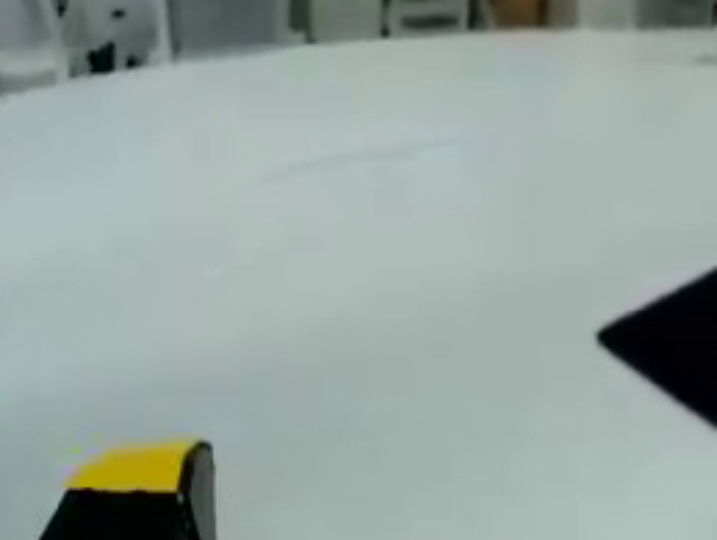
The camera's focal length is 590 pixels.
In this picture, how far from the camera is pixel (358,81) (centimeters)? 94.0 cm.
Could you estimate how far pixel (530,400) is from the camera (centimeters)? 32.6 cm.
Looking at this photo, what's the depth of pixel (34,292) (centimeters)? 45.1 cm.
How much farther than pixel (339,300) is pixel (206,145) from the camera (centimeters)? 28.3 cm.
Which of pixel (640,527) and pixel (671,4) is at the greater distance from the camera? Pixel (671,4).
